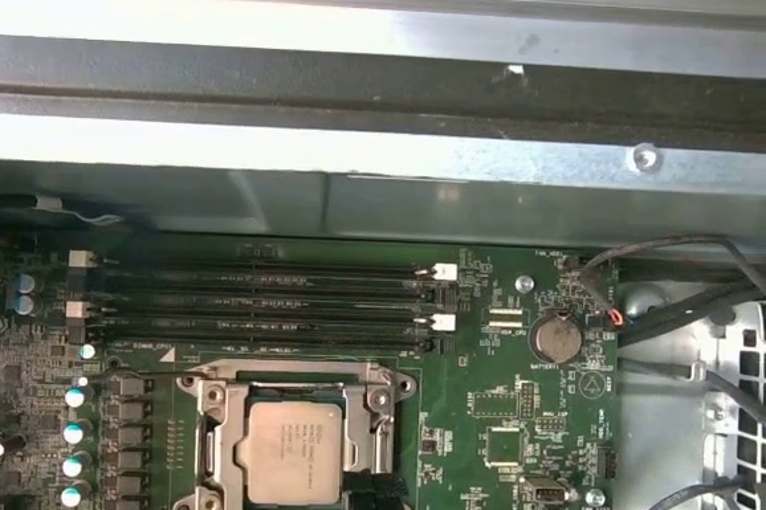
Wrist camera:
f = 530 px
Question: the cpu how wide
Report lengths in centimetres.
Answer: Best guess: 4.5 cm.

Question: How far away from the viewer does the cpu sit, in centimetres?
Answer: Estimated at 22.3 cm.

